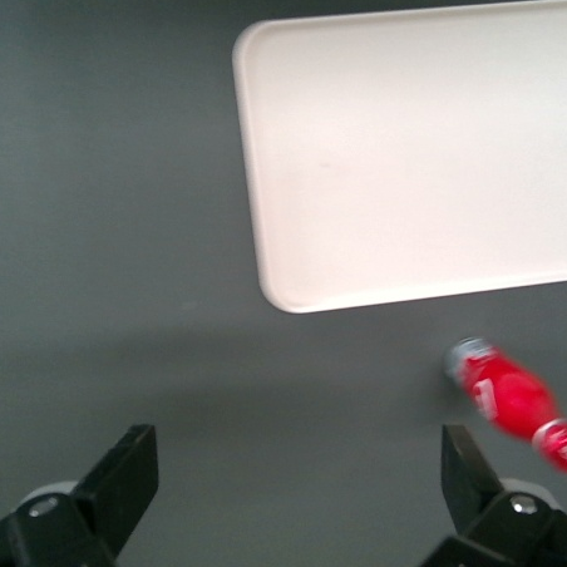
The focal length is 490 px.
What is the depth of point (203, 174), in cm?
44.5
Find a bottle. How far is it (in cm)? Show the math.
Pixel: (519, 405)
Endpoints: (500, 429), (540, 382)
Apparent size = sqrt((540 - 500)^2 + (429 - 382)^2) = 62 px
Actual size: about 4.8 cm
Distance from the camera = focal length * actual size / apparent size = 490 * 4.8 / 62 = 37.9 cm
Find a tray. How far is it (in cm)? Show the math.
Pixel: (439, 154)
Endpoints: (434, 9), (457, 294)
Apparent size = sqrt((457 - 434)^2 + (294 - 9)^2) = 286 px
Actual size: about 27.0 cm
Distance from the camera = focal length * actual size / apparent size = 490 * 27.0 / 286 = 46.3 cm
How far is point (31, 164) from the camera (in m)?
0.430
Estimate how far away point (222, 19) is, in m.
0.429
